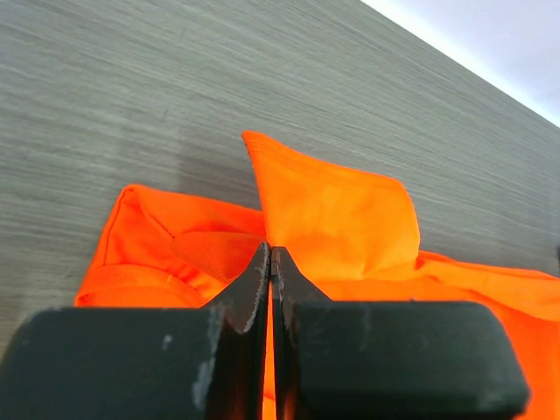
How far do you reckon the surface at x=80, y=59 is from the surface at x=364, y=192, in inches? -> approx. 8.4 in
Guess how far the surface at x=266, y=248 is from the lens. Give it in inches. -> approx. 5.7 in
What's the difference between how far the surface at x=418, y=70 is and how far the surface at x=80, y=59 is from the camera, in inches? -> approx. 7.3 in
